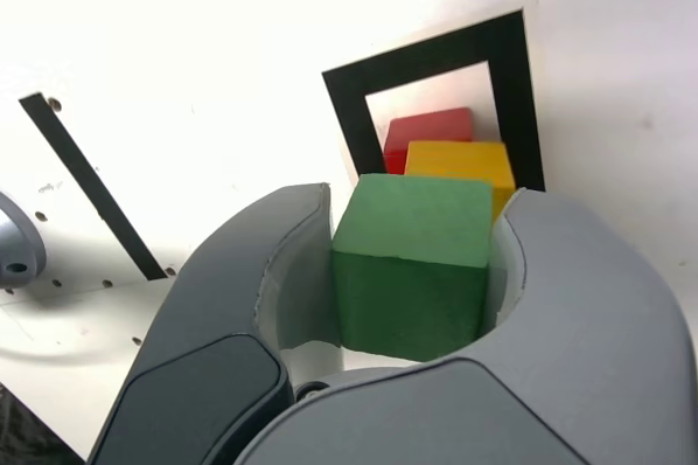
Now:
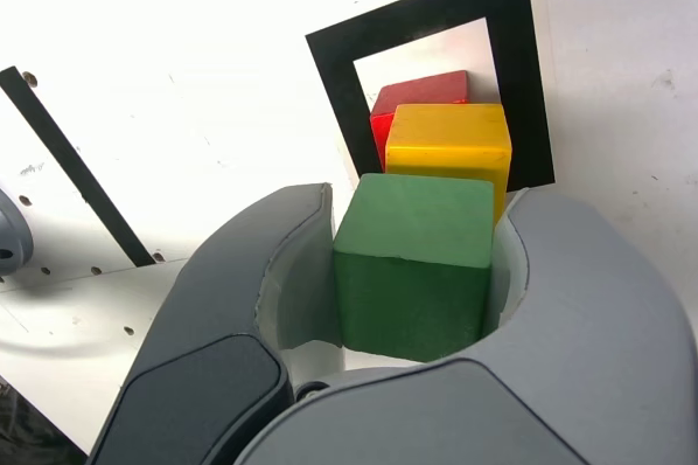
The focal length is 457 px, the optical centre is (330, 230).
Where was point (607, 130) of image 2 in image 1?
[595, 163]
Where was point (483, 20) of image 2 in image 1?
[485, 63]
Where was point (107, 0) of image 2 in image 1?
[135, 35]
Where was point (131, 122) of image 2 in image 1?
[151, 145]
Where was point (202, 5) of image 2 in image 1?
[225, 42]
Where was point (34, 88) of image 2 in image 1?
[58, 112]
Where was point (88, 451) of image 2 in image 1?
[86, 455]
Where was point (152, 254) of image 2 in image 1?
[164, 268]
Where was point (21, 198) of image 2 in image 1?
[37, 214]
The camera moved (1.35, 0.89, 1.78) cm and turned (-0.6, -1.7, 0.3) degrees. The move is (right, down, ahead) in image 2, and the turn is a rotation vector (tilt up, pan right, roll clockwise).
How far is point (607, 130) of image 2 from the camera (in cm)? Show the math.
Match in image 1: (595, 163)
Lens distortion: small
Without the rotation = (595, 163) rotated by (0.6, 1.7, -0.3) degrees = (614, 155)
Parallax in y = 155 - 130 = 25 px
Pixels from centre = 155 - 230 = -75 px
Depth = (focal length * move down - pixels from centre * move ahead) / parallax = (457 * 0.89 - (-75) * 1.78) / 25 = (406.73 - (-133.5)) / 25 = 540.23 / 25 = 21.6 cm
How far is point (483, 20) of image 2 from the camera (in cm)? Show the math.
Match in image 1: (485, 63)
Lens distortion: small
Without the rotation = (485, 63) rotated by (0.6, 1.7, -0.3) degrees = (500, 55)
Parallax in y = 55 - 20 = 35 px
Pixels from centre = 55 - 230 = -175 px
Depth = (focal length * move down - pixels from centre * move ahead) / parallax = (457 * 0.89 - (-175) * 1.78) / 35 = (406.73 - (-311.5)) / 35 = 718.23 / 35 = 20.5 cm
